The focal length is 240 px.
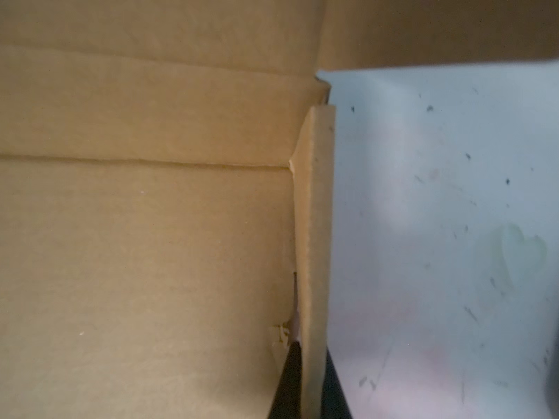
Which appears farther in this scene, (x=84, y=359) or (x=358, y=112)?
(x=358, y=112)

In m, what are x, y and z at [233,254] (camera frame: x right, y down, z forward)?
(-0.020, 0.020, 0.110)

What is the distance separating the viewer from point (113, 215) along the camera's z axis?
109 millimetres

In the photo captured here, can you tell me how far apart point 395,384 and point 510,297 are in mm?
85

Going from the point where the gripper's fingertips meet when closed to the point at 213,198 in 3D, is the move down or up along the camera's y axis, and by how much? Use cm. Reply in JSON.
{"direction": "up", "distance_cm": 5.9}

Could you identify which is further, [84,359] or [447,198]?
[447,198]

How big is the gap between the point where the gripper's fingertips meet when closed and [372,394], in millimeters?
53

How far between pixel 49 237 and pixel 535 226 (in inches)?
9.86

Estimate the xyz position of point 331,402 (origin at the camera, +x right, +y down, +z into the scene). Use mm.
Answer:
(14, 49, 61)

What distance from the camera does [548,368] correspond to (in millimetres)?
118

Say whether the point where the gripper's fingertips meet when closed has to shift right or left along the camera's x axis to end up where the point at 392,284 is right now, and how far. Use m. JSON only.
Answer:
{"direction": "right", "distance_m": 0.050}

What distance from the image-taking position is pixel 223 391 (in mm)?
104

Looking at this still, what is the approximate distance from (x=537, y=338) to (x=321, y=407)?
0.155m

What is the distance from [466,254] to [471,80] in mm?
99

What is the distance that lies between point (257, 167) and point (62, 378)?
0.111m

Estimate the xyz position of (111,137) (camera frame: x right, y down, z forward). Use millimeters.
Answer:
(-63, -25, 100)

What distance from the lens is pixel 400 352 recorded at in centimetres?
11.4

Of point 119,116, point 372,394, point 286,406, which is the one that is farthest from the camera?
point 372,394

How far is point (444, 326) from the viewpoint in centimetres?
11.7

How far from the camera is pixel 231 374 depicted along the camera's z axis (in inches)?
4.12

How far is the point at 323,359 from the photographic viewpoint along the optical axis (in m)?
0.068

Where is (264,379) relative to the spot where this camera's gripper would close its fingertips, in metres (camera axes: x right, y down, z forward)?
(-0.016, 0.017, 0.014)

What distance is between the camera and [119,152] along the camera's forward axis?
0.108m

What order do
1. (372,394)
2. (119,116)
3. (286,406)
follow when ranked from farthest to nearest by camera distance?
(372,394), (119,116), (286,406)

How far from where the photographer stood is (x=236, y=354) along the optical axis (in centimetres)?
10.6

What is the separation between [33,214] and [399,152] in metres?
0.169

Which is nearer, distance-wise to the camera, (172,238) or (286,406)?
(286,406)
